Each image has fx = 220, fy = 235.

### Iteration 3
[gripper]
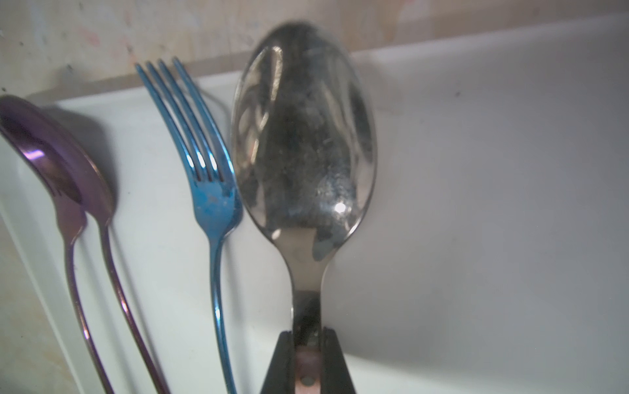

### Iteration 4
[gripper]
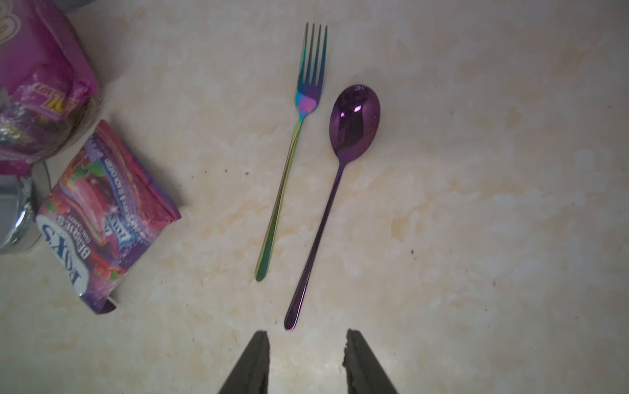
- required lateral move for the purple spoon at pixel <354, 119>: Right
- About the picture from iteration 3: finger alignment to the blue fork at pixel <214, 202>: 1.7 inches left and 1.9 inches up
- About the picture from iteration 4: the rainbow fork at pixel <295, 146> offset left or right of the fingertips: 0.8 inches left
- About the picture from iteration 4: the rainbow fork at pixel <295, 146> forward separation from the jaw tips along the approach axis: 5.6 inches
